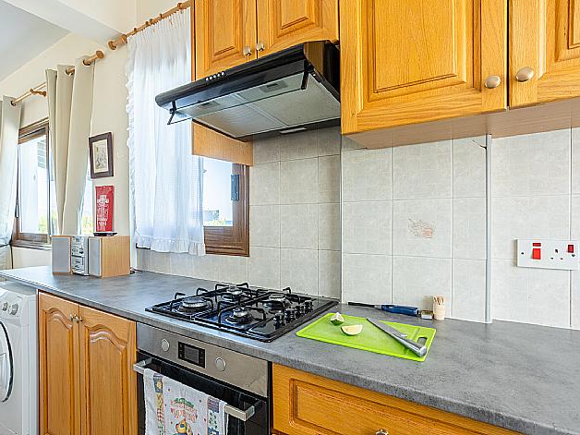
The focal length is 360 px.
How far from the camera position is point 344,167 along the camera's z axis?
1486mm

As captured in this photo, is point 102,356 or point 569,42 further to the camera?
point 102,356

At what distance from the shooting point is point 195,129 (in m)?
1.68

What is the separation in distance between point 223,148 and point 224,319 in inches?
33.8

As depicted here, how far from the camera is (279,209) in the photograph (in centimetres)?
177

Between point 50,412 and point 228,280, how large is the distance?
1131mm

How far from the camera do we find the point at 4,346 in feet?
6.44

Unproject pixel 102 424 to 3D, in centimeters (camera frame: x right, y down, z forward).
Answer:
(-82, 90, 156)

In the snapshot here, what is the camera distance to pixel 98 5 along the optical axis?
2.21 metres

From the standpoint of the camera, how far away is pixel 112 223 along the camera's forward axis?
8.32 ft

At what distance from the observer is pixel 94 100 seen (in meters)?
2.68

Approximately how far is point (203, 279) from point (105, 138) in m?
1.34

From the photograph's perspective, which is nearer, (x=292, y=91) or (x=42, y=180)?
(x=292, y=91)

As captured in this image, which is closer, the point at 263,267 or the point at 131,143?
the point at 263,267

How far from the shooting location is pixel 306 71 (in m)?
1.09

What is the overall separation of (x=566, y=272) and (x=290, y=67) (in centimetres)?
105

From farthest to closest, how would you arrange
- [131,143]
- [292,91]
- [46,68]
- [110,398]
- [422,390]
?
[46,68], [131,143], [110,398], [292,91], [422,390]

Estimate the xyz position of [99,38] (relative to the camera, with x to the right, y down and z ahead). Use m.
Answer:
(-1.29, -1.21, 2.43)

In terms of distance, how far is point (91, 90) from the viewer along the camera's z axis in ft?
8.83

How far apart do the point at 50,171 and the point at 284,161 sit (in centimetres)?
294

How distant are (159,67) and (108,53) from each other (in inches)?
30.8

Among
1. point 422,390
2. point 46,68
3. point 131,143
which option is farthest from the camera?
point 46,68

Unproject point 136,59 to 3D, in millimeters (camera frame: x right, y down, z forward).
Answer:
(-948, -973, 2216)
